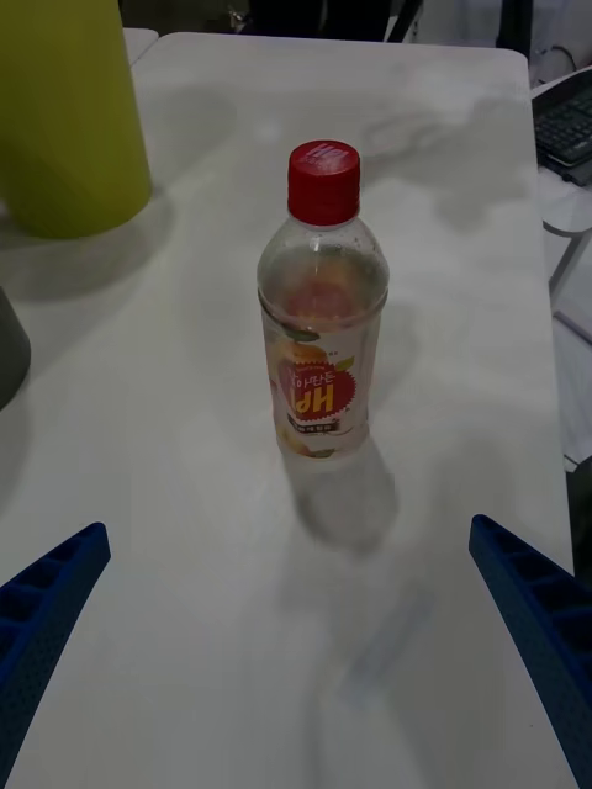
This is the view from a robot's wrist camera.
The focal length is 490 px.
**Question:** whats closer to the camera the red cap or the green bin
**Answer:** The red cap

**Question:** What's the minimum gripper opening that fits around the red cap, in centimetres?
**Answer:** About 2.9 centimetres

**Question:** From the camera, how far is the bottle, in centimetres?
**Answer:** About 22.9 centimetres

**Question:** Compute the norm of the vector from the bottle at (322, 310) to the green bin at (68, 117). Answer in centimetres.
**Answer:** About 34.7 centimetres

